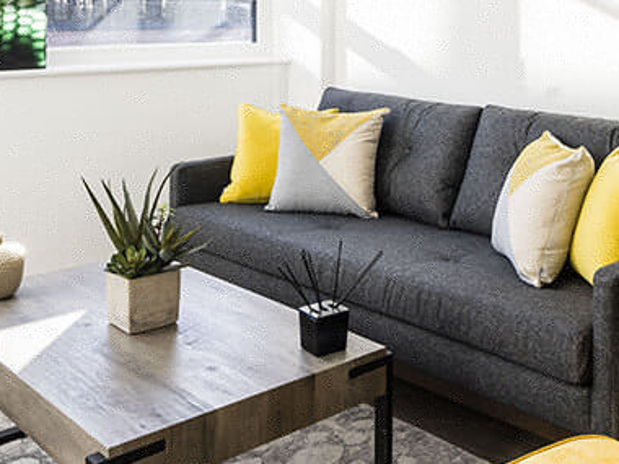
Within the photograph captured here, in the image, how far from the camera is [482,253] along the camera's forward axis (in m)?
2.92

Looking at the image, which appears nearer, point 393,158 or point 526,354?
point 526,354

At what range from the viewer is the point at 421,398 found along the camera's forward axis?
299 cm

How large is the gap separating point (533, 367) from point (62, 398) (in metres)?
1.16

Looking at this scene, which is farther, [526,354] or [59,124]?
[59,124]

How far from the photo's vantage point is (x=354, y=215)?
3427 mm

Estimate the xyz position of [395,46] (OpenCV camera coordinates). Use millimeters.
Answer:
(368, -797, 3898)

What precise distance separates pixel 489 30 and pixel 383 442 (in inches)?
75.3

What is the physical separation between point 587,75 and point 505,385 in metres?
1.31

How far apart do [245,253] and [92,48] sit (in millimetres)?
1249

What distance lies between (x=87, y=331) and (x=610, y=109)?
1.93 m

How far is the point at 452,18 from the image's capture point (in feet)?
11.9

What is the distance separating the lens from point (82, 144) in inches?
149

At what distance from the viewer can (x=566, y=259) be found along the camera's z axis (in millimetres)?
2634

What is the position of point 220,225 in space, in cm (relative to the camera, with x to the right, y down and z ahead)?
(-32, -3, 339)

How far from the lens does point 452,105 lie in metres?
3.52

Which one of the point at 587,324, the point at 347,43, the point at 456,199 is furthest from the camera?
the point at 347,43

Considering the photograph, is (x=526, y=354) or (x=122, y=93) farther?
(x=122, y=93)

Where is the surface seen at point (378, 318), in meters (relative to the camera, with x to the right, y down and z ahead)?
(0.21, 0.26, 2.80)

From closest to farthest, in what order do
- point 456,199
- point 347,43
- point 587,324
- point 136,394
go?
1. point 136,394
2. point 587,324
3. point 456,199
4. point 347,43

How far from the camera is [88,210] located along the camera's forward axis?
387 centimetres

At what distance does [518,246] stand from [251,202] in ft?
4.29

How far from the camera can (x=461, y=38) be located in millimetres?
3614
